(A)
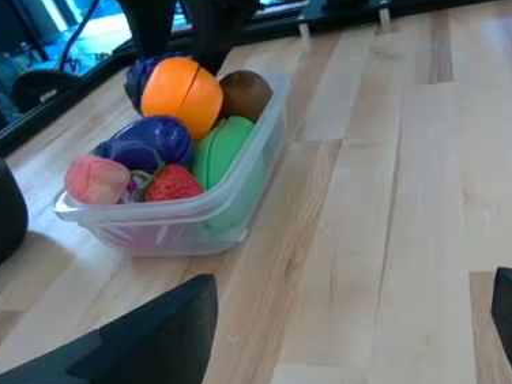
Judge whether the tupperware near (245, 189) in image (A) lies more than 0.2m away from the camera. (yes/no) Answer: yes
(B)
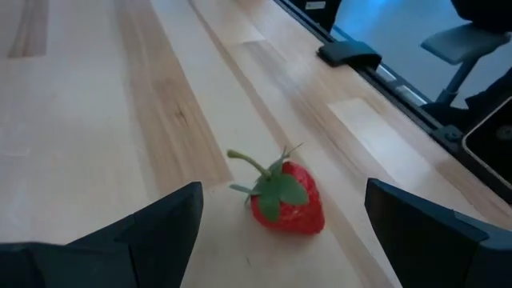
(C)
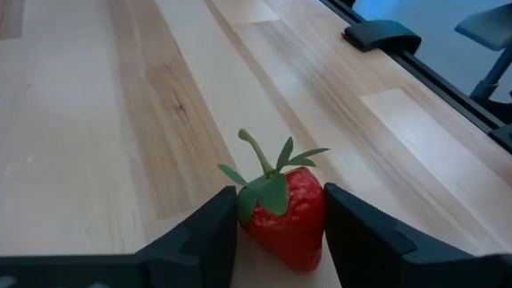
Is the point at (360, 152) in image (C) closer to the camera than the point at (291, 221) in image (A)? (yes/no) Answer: yes
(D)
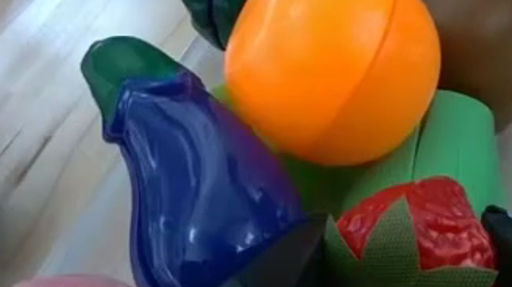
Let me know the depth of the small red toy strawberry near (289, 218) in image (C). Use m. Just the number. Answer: 0.089
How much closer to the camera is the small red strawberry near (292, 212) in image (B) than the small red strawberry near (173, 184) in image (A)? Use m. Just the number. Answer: 0.150
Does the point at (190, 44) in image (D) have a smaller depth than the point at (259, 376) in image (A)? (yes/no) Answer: no
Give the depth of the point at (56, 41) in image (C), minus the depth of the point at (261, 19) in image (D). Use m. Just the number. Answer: 0.067
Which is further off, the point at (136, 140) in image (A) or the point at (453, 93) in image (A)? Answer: point at (453, 93) in image (A)
